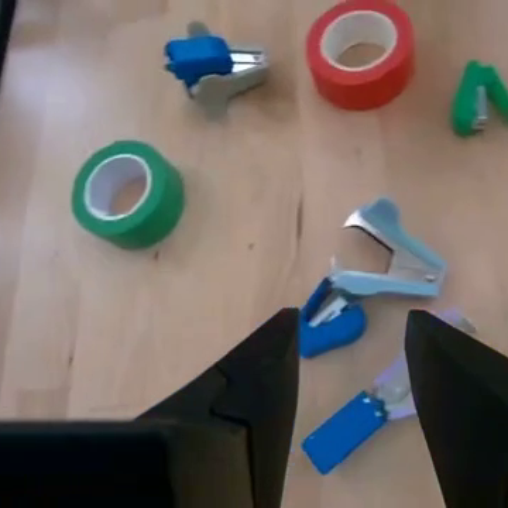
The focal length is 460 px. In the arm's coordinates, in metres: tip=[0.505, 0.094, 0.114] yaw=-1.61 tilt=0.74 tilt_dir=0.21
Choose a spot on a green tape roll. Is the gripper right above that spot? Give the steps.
Green tape roll: pixel (127, 162)
Where the gripper would land: (393, 374)
Gap right in the image ≈ -0.147 m
Gap up in the image ≈ 0.122 m
Image right, in the arm's axes = (cos(yaw), sin(yaw)) = (cos(-1.61), sin(-1.61)) = (-0.039, -0.999)
Image up, in the arm's axes = (-sin(yaw), cos(yaw)) = (0.999, -0.039)
Move = gap right × image right + gap up × image up = -0.147 × (-0.039, -0.999) + 0.122 × (0.999, -0.039) = (0.128, 0.142) m
Target = tip + move = (0.505, 0.094) + (0.128, 0.142) = (0.633, 0.236) m
Distance to move = √(0.128² + 0.142²) = 0.191 m
Lined up (within 0.02 m)? 0.191 ≥ 0.02, so no
